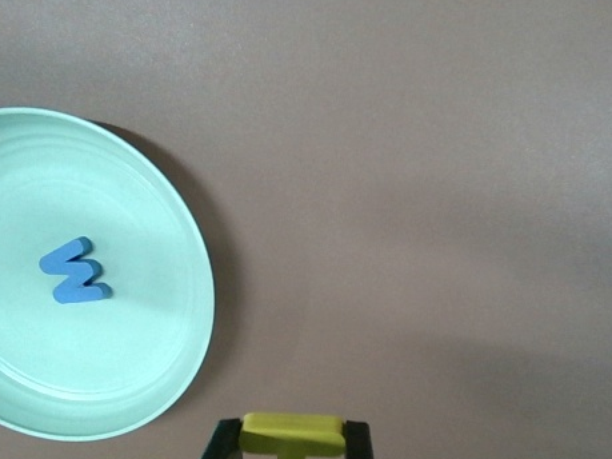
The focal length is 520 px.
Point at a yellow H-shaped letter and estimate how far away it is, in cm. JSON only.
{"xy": [291, 431], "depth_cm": 14.3}
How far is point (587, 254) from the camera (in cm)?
29.7
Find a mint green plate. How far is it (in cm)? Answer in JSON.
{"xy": [167, 232], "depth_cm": 30.3}
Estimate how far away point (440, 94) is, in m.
0.280
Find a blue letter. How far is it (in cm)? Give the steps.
Position in the image: (75, 272)
Edges: (62, 245), (86, 302)
Size in pixels = √((86 - 62)² + (302 - 245)²) = 62 px
Actual size ≈ 3.6 cm
Depth = focal length · actual size / size in pixels = 520 · 3.6 / 62 = 30.2 cm
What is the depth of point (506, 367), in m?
0.319
